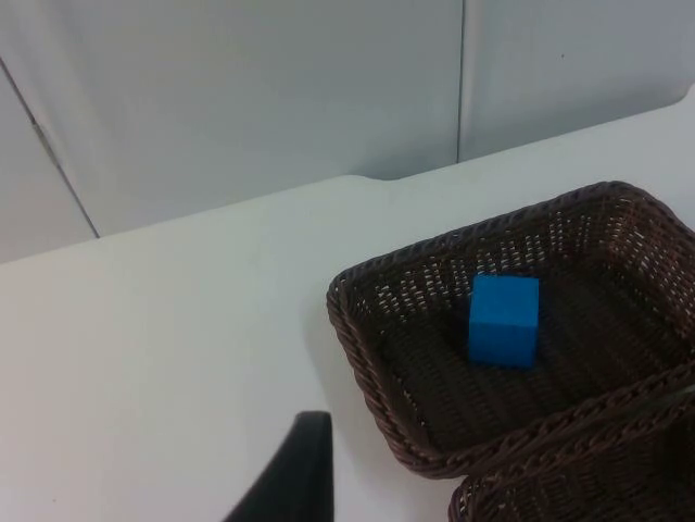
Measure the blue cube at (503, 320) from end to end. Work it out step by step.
Actual span ≈ 6.8 cm
Edge pixels: (500, 364), (507, 276)
Span in pixels = √((507 − 500)² + (364 − 276)²) = 88 px
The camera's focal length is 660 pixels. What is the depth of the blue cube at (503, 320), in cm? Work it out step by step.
Depth = focal length × actual span ÷ span in pixels = 660 × 6.8 ÷ 88 = 51.0 cm
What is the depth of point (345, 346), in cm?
49.0
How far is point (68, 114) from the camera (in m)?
0.58
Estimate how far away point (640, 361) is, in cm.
52.0
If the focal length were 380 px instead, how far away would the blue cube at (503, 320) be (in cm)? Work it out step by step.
Depth = focal length × actual span ÷ span in pixels = 380 × 6.8 ÷ 88 = 29.4 cm
